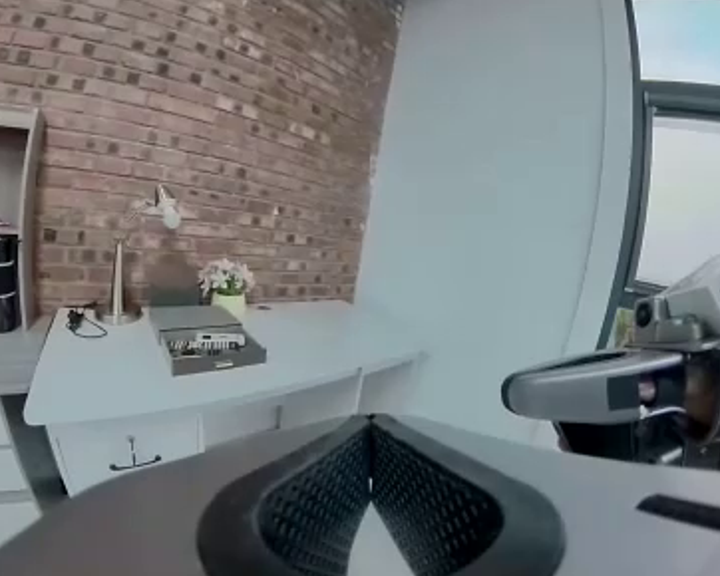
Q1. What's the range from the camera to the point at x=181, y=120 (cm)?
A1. 86.2 cm.

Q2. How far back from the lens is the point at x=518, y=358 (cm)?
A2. 104.6 cm.

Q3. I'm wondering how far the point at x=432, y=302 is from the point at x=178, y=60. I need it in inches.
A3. 54.3 in.

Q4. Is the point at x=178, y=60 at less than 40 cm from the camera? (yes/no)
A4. No.

